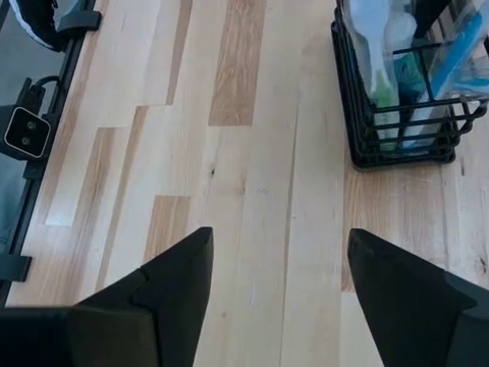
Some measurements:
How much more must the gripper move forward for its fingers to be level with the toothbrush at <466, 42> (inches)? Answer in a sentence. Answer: The axial distance from the jaws to the toothbrush at <466, 42> is 3.9 inches.
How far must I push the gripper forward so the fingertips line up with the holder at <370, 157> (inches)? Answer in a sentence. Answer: For the fingertips to be even with the holder at <370, 157>, the arm must advance 6.6 inches.
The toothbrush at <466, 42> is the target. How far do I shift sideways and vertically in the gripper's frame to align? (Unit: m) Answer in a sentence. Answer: The gripper should go 0.107 meters to the right and 0.066 meters up.
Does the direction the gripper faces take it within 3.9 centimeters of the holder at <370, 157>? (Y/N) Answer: N.
